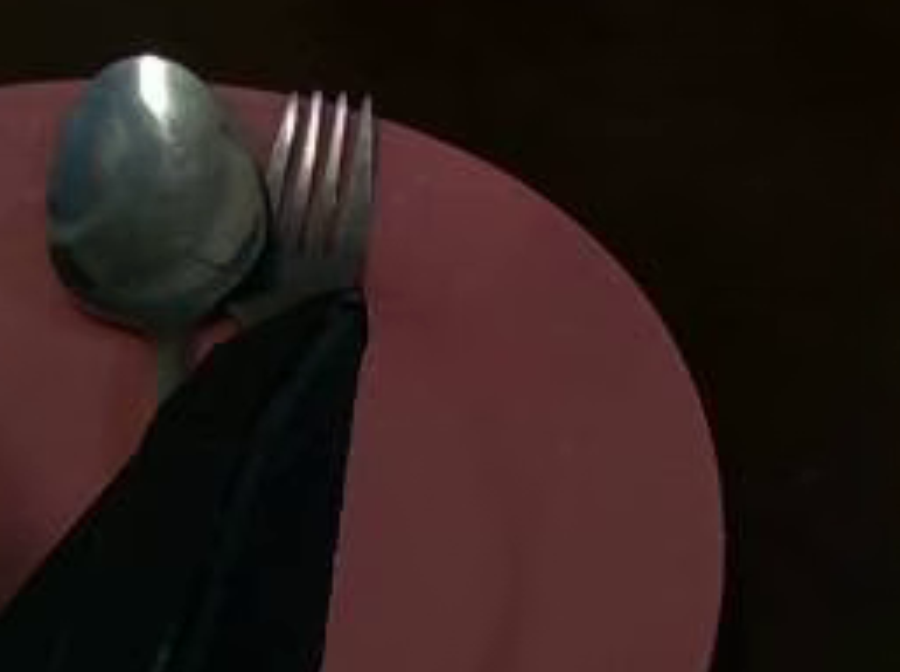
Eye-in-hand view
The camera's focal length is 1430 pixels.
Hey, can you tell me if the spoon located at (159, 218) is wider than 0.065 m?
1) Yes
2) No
2)

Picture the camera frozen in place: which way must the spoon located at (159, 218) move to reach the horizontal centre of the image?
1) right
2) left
1)

